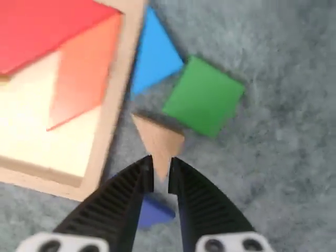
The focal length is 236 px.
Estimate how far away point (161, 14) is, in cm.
12.9
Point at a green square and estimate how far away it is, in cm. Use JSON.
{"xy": [204, 95], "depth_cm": 13.3}
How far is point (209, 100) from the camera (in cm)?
13.4
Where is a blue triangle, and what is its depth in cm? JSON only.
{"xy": [153, 55], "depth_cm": 12.6}
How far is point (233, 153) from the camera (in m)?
0.152
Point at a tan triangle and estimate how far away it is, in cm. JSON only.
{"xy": [156, 137], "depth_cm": 13.8}
